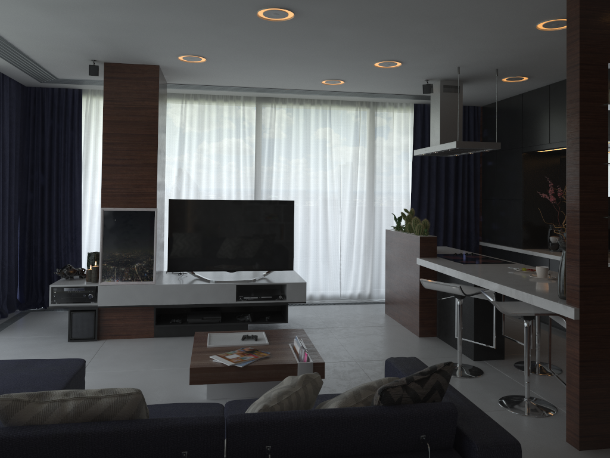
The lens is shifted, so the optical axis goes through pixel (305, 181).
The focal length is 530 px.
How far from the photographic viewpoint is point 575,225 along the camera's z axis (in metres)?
2.88

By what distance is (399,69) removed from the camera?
500cm

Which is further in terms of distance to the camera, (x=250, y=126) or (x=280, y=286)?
(x=250, y=126)

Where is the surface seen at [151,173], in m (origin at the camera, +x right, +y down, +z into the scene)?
(-1.44, -0.08, 4.93)

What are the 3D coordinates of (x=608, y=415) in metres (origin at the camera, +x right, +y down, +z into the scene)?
(1.65, 1.27, 2.85)

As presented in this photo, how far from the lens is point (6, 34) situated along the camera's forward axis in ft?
13.3

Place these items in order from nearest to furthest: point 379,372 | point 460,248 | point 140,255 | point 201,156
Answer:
point 379,372
point 140,255
point 201,156
point 460,248

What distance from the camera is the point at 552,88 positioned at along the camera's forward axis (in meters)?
5.52

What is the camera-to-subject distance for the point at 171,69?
16.8ft

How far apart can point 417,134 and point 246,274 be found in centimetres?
295

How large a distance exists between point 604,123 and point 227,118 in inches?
179

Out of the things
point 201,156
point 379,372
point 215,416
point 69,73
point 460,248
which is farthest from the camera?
point 460,248

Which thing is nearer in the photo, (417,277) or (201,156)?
(417,277)

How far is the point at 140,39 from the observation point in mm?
4137

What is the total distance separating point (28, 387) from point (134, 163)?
2.49 m

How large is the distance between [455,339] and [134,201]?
3.17m

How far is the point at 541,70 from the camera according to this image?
496cm

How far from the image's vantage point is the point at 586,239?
2853 mm

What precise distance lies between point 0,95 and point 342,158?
3.89 meters

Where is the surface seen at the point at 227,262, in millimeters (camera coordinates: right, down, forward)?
(-759, 787, 5175)

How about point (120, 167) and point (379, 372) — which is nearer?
point (379, 372)

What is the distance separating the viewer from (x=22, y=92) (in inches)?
238

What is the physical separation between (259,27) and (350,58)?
111cm
